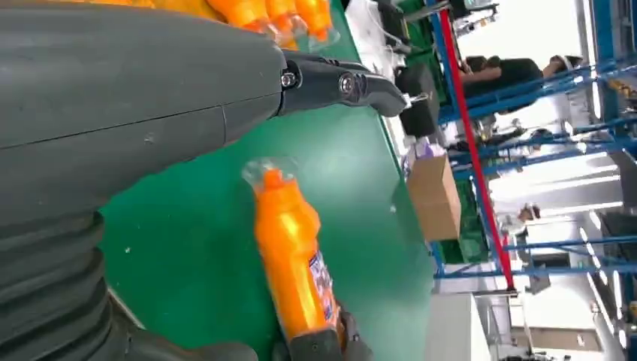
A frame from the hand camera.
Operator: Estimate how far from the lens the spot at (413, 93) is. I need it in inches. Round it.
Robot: 43 inches
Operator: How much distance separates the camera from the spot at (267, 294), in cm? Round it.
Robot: 43 centimeters
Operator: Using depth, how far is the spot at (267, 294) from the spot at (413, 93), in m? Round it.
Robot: 0.88 meters
